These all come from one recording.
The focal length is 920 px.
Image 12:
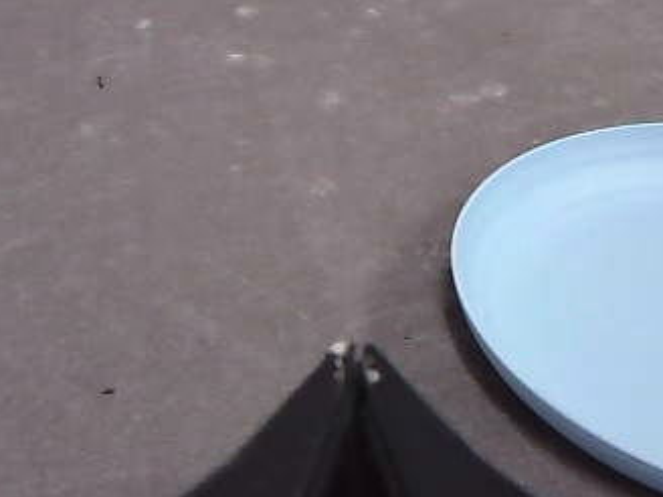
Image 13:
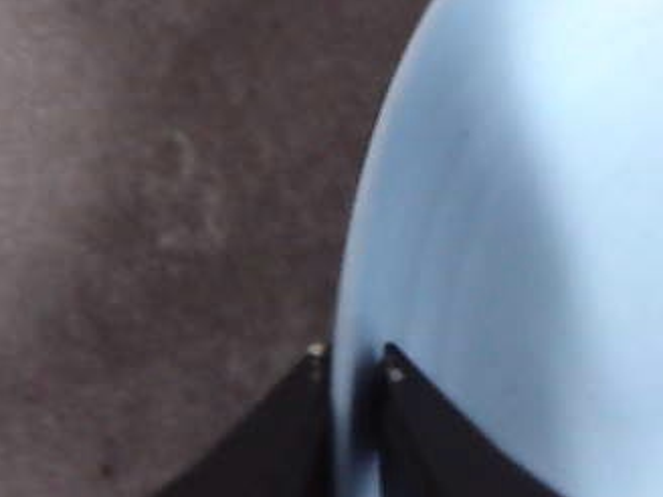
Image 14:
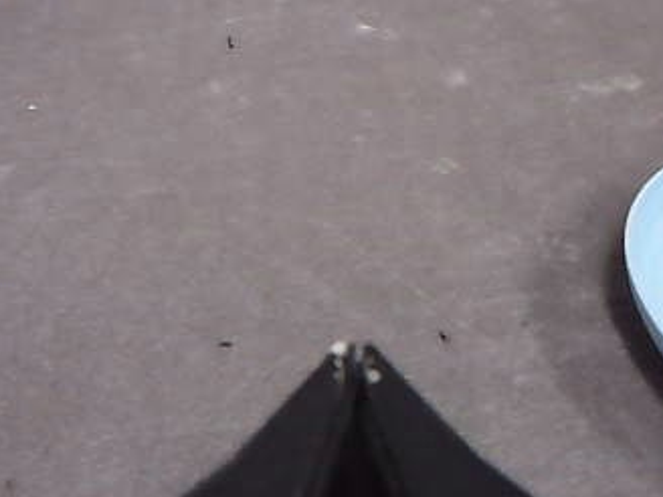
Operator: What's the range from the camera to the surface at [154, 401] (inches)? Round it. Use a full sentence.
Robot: The camera's distance to the surface at [154, 401] comes out to 11 inches.
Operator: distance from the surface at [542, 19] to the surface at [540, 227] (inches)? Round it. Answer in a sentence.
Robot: A string stretched from the surface at [542, 19] to the surface at [540, 227] would measure 8 inches.
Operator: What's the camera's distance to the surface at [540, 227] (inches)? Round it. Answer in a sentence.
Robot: Judging by eye, the surface at [540, 227] is 14 inches from the camera.
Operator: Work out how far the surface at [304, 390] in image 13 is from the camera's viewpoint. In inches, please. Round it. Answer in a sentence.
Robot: The surface at [304, 390] in image 13 appears at a camera distance of 5 inches.
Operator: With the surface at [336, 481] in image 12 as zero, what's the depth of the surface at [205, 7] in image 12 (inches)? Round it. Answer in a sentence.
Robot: Taking the surface at [336, 481] in image 12 as the reference, the surface at [205, 7] in image 12 is farther away by 19 inches.
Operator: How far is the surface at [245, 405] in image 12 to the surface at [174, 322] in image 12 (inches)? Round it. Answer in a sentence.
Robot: The direct distance between the surface at [245, 405] in image 12 and the surface at [174, 322] in image 12 works out to 2 inches.
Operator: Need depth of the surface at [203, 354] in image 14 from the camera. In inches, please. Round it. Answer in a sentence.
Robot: The surface at [203, 354] in image 14 lies at roughly 12 inches from the camera.
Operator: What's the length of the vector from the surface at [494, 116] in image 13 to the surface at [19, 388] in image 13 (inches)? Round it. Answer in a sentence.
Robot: The surface at [19, 388] in image 13 lies at a distance from the surface at [494, 116] in image 13 of about 4 inches.
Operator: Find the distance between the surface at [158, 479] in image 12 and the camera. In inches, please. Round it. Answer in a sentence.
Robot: Relative to the camera, the surface at [158, 479] in image 12 sits at a depth of 11 inches.
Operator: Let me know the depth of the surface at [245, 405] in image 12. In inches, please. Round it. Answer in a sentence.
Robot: Judging by eye, the surface at [245, 405] in image 12 is 12 inches from the camera.
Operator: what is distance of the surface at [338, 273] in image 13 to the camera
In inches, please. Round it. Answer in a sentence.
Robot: The surface at [338, 273] in image 13 lies at roughly 7 inches from the camera.
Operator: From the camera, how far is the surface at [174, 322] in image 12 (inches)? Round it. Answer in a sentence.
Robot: Along the camera's viewing axis, the surface at [174, 322] in image 12 is 13 inches out.
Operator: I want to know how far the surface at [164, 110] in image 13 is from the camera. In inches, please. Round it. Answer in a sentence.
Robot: In camera coordinates, the surface at [164, 110] in image 13 has a depth of 7 inches.
